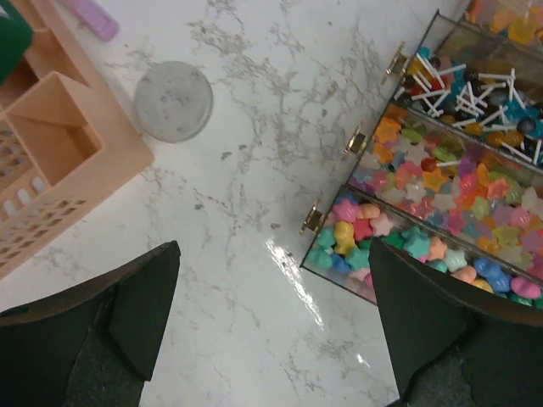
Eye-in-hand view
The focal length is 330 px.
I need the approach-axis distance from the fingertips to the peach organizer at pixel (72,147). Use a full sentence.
To be level with the peach organizer, the gripper must still advance 19.1 cm.
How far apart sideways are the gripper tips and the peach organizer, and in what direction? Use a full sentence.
Centering the tool tip on the peach organizer calls for a sideways translation of 21.6 cm left.
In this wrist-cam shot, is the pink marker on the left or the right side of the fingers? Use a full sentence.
To reach the pink marker, the hand has to go left.
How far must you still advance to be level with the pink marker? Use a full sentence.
The approach depth from the fingertips to the pink marker is about 30.2 cm.
